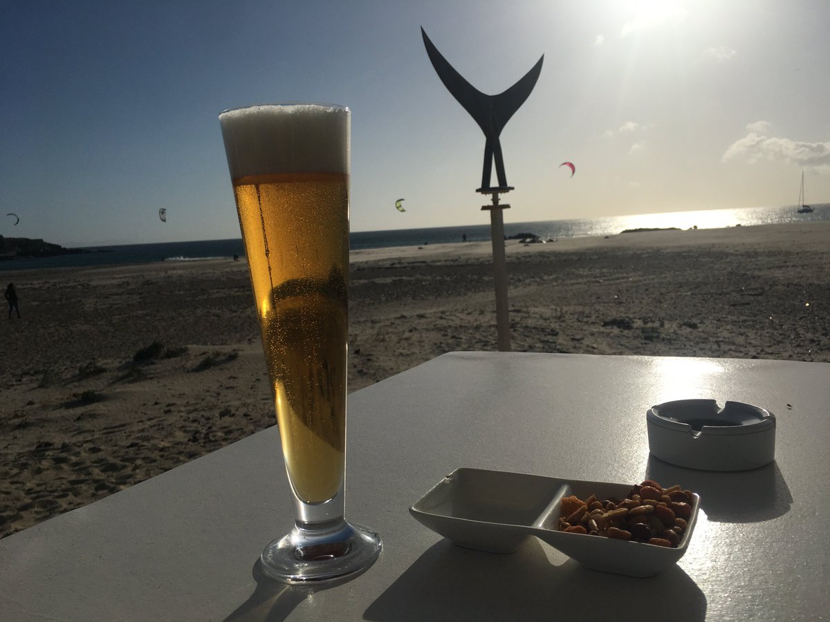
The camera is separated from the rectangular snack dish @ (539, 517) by 476 mm.
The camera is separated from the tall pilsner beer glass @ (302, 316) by 483 mm.
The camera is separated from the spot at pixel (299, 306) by 482 mm.
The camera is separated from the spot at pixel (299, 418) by 488 mm.
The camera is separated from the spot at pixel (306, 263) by 482 mm.
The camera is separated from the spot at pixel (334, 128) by 488 mm.
